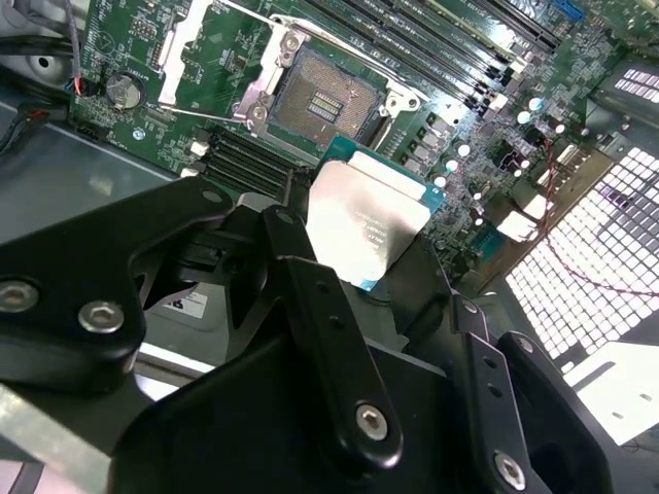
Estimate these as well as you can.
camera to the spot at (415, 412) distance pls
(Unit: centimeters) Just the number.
8.0
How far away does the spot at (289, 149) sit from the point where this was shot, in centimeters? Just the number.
27.1
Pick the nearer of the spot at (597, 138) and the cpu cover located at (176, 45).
cpu cover located at (176, 45)
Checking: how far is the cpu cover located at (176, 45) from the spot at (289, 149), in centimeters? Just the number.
9.7
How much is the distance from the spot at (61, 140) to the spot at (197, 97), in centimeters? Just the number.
8.9
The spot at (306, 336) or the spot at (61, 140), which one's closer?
spot at (306, 336)
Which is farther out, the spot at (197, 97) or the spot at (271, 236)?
spot at (197, 97)
